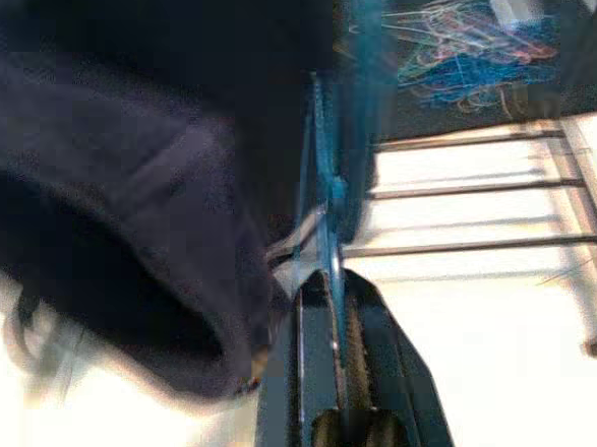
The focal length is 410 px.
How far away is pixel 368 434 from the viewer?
66 mm

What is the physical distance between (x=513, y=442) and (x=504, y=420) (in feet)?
0.107

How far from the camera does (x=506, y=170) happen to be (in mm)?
877

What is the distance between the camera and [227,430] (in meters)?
0.753

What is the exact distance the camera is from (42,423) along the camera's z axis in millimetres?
824

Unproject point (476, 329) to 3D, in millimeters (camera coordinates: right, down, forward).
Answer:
(324, 193, 747)

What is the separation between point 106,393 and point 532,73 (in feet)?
3.882

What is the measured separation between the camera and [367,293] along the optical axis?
0.088 m

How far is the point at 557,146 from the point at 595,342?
1.124 feet

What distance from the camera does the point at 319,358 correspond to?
2.94 inches

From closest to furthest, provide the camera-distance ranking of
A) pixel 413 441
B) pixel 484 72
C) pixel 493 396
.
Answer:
1. pixel 413 441
2. pixel 493 396
3. pixel 484 72

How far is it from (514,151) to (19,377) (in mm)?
1165

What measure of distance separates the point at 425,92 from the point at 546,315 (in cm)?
57.7

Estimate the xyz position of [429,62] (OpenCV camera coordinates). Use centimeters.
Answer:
(33.7, -41.3, 106.0)

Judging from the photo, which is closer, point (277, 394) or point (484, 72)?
point (277, 394)

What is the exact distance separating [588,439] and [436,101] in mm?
735

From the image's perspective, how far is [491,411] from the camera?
0.682 meters

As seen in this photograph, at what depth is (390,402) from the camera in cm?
6.8

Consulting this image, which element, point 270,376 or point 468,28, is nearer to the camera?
point 270,376

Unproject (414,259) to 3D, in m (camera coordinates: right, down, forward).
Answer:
(0.232, 0.073, 0.825)

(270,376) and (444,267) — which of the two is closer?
(270,376)

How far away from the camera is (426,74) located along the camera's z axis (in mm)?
1042

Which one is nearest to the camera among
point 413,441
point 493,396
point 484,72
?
point 413,441
